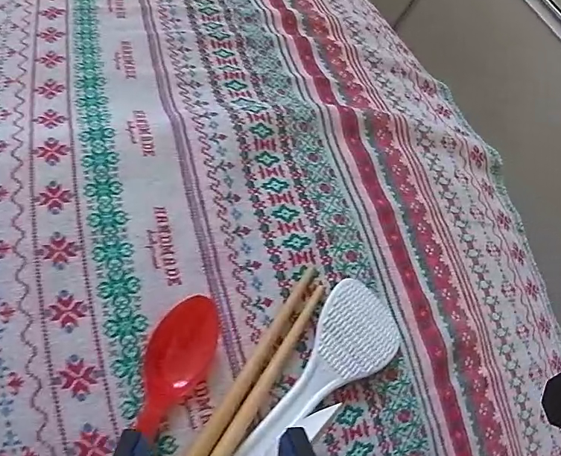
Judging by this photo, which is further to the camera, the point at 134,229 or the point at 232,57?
the point at 232,57

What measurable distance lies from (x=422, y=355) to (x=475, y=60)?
2.397 ft

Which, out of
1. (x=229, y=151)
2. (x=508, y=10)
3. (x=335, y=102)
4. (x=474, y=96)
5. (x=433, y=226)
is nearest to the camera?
(x=229, y=151)

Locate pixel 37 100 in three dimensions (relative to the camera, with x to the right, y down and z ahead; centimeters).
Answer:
(-13.5, -8.0, 23.2)

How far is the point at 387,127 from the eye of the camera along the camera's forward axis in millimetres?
321

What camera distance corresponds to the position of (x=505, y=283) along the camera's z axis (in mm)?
301

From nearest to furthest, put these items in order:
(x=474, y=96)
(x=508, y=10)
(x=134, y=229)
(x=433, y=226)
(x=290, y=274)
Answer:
(x=134, y=229) → (x=290, y=274) → (x=433, y=226) → (x=508, y=10) → (x=474, y=96)

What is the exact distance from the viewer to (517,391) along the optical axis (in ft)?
0.854

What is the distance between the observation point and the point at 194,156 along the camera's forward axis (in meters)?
0.242

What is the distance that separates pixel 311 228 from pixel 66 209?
12.6 centimetres

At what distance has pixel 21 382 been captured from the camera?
0.152 metres

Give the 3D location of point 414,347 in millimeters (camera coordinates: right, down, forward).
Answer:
(75, 63, 239)

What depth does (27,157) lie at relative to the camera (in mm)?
203

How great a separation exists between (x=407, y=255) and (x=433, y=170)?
3.37 inches

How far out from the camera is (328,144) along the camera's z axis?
29.0cm

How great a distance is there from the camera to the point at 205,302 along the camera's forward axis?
19.3cm

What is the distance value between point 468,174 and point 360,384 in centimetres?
20.8

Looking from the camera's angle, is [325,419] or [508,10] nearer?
[325,419]

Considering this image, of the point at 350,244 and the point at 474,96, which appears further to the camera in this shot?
the point at 474,96

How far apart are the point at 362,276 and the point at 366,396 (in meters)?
0.066

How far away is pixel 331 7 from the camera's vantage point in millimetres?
410

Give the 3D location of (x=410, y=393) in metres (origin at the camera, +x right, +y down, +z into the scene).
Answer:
(0.069, 0.083, 0.221)

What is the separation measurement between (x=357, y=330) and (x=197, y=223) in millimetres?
94
